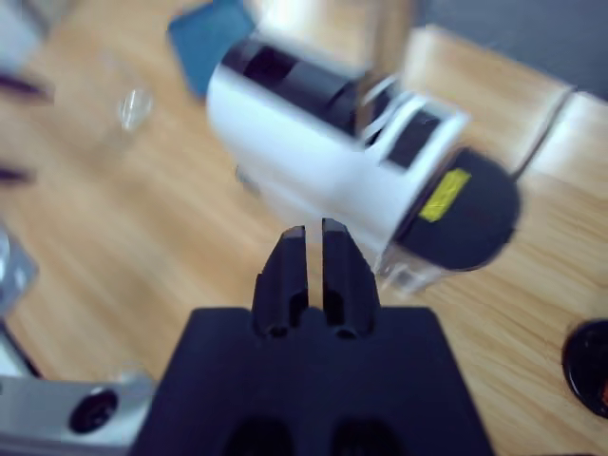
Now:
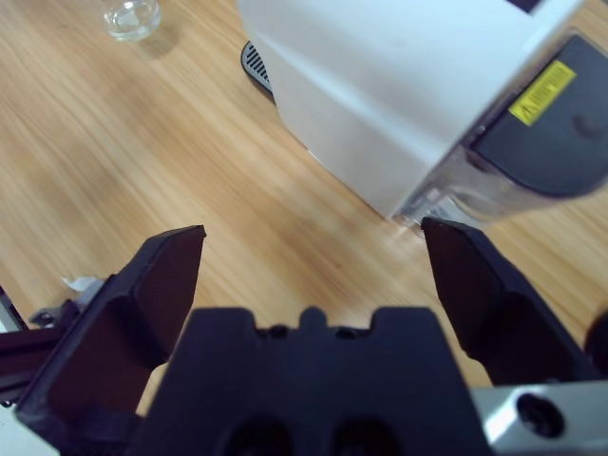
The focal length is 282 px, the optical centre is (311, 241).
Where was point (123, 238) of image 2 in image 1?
[153, 329]
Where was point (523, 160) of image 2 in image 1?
[437, 246]
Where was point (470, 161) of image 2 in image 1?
[404, 250]
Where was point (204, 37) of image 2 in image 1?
[203, 154]
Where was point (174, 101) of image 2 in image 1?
[184, 208]
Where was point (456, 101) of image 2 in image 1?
[379, 219]
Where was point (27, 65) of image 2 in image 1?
[57, 192]
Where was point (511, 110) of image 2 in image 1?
[421, 213]
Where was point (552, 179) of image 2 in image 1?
[460, 257]
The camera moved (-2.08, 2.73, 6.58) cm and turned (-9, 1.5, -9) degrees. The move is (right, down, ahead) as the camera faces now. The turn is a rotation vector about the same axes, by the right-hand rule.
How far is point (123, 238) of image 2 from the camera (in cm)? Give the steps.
In image 1: (153, 329)
Lens distortion: small
With the camera's turn undone = (153, 329) rotated by (9, -1.5, 9) degrees = (140, 258)
Disparity in y = 258 - 238 = 20 px
Pixels from centre = 258 - 241 = 17 px
Depth = (focal length * move down - pixels from centre * move ahead) / disparity = (282 * 2.73 - 17 * 6.58) / 20 = (769.86 - 111.86) / 20 = 658 / 20 = 32.9 cm
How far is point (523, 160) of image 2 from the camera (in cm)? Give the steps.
In image 1: (437, 246)
Lens distortion: small
With the camera's turn undone = (437, 246) rotated by (9, -1.5, 9) degrees = (430, 221)
Disparity in x = 430 - 523 = -93 px
Pixels from centre = 430 - 311 = 119 px
Depth = (focal length * move right - pixels from centre * move ahead) / disparity = (282 * (-2.08) - 119 * 6.58) / (-93) = (-586.56 - 783.02) / (-93) = -1369.58 / (-93) = 14.7 cm
